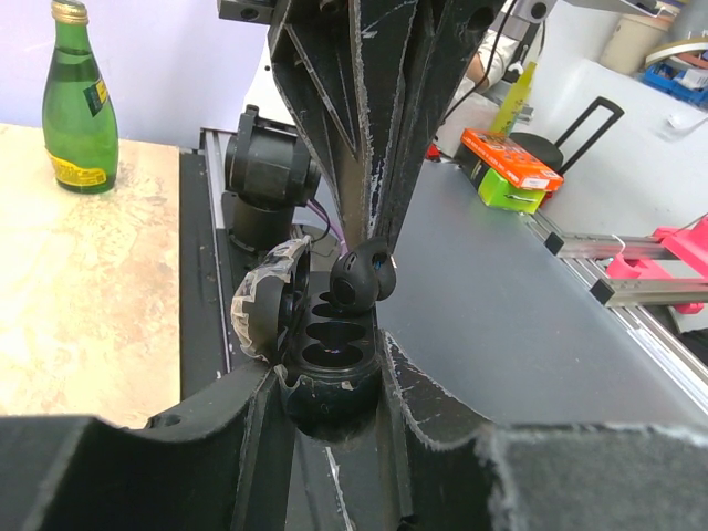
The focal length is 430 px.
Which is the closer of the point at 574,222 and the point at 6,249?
the point at 6,249

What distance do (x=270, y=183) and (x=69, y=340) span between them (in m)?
0.206

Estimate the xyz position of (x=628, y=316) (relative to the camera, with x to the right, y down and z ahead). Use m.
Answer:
(0.378, 0.068, 0.603)

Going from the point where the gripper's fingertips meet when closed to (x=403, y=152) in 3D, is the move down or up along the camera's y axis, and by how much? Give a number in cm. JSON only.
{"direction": "up", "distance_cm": 5.9}

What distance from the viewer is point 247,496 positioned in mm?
68

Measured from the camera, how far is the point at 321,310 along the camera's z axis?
0.439 feet

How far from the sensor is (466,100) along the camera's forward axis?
2.683ft

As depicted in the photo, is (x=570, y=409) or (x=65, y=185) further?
(x=65, y=185)

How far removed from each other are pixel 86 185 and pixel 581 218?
2512 mm

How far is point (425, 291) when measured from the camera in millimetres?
510

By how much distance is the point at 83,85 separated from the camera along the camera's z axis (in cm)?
42.1

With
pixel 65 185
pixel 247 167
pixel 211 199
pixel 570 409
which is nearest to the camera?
pixel 247 167

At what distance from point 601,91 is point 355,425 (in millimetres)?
2825

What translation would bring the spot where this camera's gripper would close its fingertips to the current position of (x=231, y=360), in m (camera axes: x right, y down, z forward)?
(-0.102, 0.053, 0.219)

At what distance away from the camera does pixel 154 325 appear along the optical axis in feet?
1.214

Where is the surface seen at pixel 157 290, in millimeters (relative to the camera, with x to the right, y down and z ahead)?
(-191, 20, 402)

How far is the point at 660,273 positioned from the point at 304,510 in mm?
745

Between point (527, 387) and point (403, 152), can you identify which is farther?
point (527, 387)

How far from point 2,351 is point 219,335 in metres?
0.154

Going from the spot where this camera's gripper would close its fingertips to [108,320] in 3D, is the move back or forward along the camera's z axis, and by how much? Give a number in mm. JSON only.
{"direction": "forward", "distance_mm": 212}

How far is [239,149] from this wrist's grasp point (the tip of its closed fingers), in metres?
0.279

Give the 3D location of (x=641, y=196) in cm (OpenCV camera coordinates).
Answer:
(141.1, -36.5, 215.0)

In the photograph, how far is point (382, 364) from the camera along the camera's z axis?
107 mm

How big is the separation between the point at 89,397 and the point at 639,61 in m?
2.847

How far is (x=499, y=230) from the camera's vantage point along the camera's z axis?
69.7 cm

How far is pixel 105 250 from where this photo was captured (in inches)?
16.60

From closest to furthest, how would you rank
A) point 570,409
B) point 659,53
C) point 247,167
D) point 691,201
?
point 247,167 < point 570,409 < point 691,201 < point 659,53
